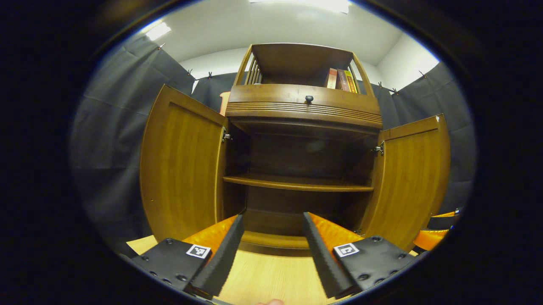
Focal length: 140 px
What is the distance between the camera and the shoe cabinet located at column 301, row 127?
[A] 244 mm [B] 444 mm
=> B
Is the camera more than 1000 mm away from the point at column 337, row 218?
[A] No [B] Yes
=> A
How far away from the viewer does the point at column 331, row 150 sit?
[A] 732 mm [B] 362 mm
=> A
